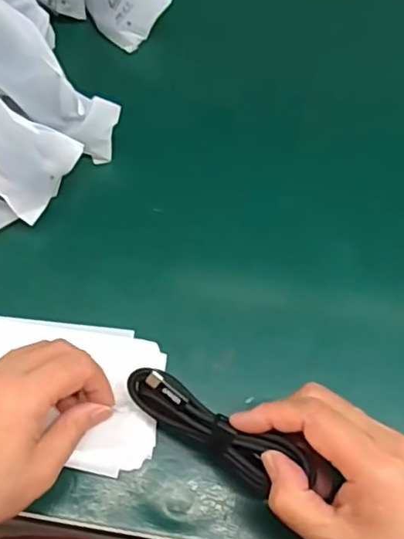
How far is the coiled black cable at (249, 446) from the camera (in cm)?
33.5
